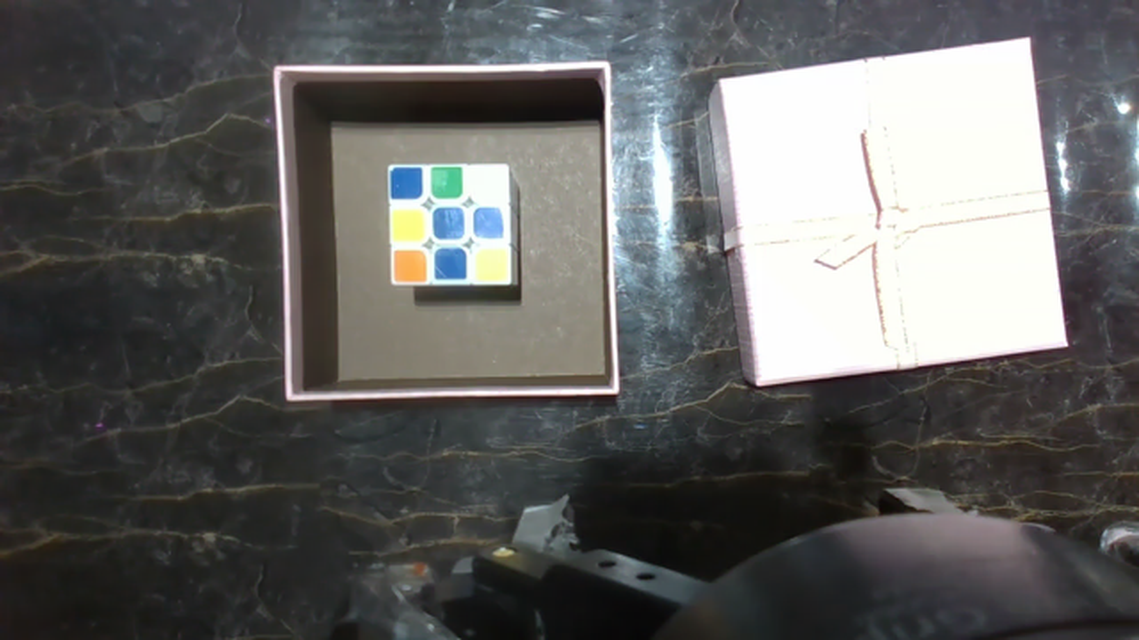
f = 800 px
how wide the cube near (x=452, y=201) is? It's about 5.7 cm across.
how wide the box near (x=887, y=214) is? It's about 15.5 cm across.
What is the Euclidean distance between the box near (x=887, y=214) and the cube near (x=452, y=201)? Just about 20.7 cm.
